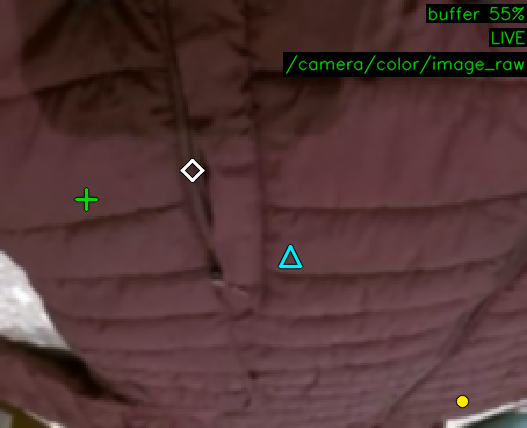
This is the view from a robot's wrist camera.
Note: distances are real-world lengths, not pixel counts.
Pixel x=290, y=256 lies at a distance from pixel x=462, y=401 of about 14.0 in.
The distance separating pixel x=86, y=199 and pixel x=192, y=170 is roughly 1.6 in.
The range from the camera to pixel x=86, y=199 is 5.5 in.
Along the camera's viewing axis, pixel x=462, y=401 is 15.5 in out.
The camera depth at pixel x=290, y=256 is 6.7 in.
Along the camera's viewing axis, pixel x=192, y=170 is 5.2 in out.
